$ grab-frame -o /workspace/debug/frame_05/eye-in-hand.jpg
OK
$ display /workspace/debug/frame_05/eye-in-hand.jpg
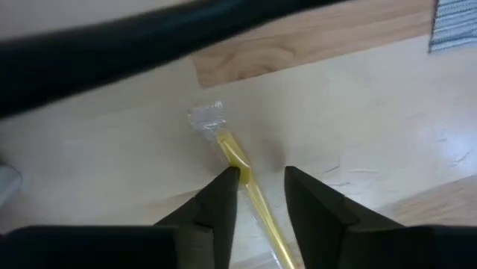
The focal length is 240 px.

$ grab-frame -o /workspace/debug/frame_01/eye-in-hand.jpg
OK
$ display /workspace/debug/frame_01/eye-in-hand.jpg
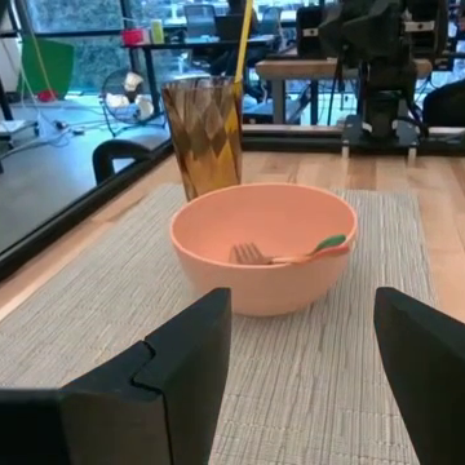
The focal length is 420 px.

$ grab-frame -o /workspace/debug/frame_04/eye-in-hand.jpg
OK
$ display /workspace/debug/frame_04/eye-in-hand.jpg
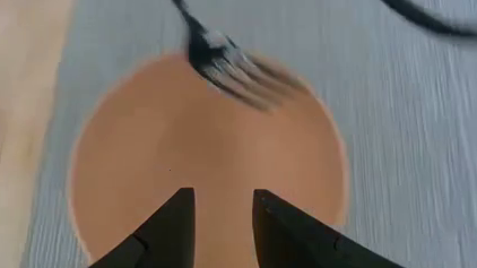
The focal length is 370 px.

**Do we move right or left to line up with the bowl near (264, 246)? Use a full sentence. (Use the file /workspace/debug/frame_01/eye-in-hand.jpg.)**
The bowl near (264, 246) is positioned to the gripper's left.

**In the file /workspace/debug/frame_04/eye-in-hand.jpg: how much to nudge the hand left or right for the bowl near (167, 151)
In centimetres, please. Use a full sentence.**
The TCP must translate sideways to align with the bowl near (167, 151), by 2.7 centimeters left.

